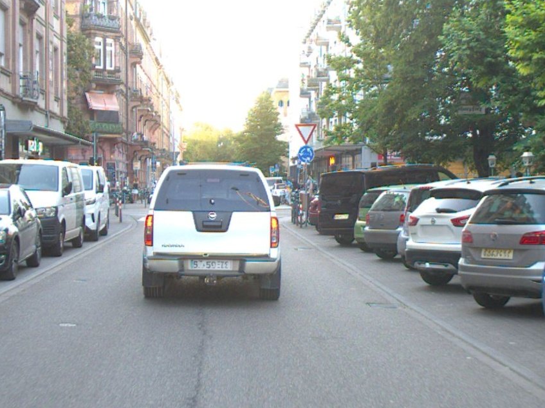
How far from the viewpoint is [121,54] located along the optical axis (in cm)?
7797

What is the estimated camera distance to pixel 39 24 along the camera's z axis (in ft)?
137

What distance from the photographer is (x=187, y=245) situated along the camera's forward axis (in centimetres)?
1298

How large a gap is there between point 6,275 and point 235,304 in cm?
433

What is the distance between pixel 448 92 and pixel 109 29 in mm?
40445

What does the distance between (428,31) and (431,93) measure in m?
3.62

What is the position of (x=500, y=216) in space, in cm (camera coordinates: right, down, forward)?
(278, 14, 1263)

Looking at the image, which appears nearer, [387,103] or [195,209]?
[195,209]

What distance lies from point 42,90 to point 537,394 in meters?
33.1

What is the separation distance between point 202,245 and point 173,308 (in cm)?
83

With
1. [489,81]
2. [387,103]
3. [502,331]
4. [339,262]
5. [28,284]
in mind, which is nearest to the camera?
[502,331]

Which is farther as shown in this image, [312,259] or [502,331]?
[312,259]

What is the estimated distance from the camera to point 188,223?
12968mm

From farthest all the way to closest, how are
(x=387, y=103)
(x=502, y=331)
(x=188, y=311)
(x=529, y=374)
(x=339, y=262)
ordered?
(x=387, y=103), (x=339, y=262), (x=188, y=311), (x=502, y=331), (x=529, y=374)

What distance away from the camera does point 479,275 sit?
1269cm

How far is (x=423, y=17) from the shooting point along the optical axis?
36.4 m

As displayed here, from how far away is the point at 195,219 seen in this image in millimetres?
12943

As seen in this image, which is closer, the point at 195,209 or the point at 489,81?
the point at 195,209

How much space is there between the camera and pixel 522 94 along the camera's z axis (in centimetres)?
3069

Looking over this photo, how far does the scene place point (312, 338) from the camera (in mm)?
10757

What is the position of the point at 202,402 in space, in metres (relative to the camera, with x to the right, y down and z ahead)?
(-0.50, 1.36, 7.48)

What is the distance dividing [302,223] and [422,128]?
534 centimetres

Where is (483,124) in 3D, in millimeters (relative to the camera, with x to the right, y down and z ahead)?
(7262, -2608, 35550)
